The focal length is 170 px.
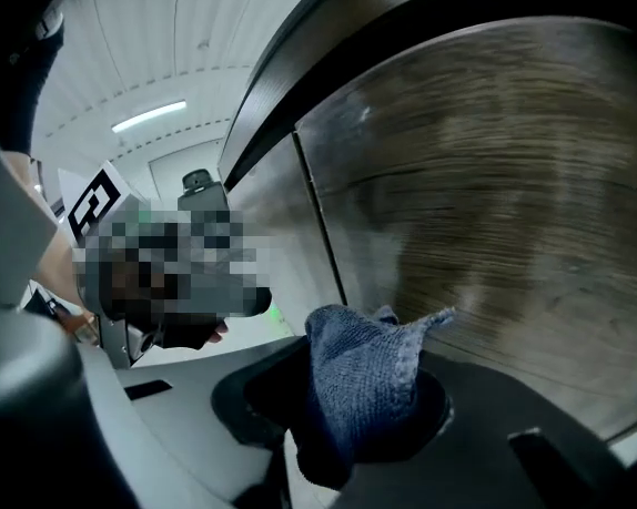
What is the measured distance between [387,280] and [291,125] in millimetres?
171

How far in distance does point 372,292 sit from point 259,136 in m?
0.23

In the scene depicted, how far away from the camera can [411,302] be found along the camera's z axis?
0.12m

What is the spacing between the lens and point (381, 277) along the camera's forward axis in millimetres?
139

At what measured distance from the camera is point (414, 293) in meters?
0.12

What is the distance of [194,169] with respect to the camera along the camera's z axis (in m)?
3.23

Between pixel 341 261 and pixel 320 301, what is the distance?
4.66 inches

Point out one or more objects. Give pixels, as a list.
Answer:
- wood-grain cabinet doors [507, 194]
- bunched blue cloth [363, 372]

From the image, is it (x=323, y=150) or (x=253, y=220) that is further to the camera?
(x=253, y=220)

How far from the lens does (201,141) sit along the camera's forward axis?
307.4 cm

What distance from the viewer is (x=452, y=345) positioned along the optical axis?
10.7 centimetres

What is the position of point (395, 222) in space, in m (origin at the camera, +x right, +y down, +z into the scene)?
(0.051, -0.022, 0.105)

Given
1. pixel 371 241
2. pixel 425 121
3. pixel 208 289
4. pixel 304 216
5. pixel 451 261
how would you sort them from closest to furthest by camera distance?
pixel 425 121 → pixel 451 261 → pixel 208 289 → pixel 371 241 → pixel 304 216

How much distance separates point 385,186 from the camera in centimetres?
9.8

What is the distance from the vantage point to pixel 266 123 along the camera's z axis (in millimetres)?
155

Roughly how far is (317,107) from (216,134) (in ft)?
15.78

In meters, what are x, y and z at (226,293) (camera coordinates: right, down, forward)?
(-0.066, 0.028, 0.112)

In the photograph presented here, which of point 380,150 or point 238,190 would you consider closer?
point 380,150
